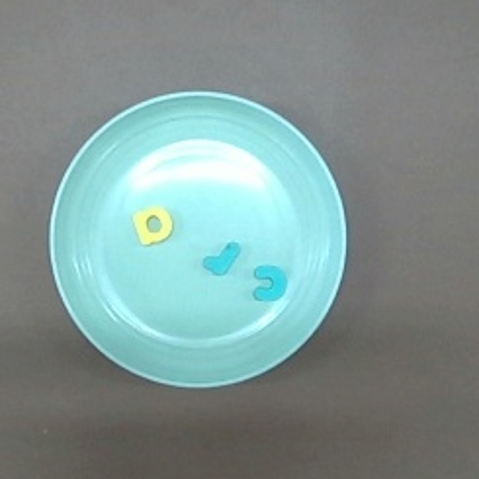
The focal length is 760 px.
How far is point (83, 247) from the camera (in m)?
0.52
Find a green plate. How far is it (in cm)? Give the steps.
Location: (90, 294)
Edges: (49, 240), (347, 240)
Size in the image = 347 - 49 = 298 px
Physical size ≈ 19.8 cm
Depth = focal length * physical size / size in the image = 760 * 19.8 / 298 = 50.5 cm
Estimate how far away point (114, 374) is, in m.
0.54
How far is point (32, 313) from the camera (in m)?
0.53
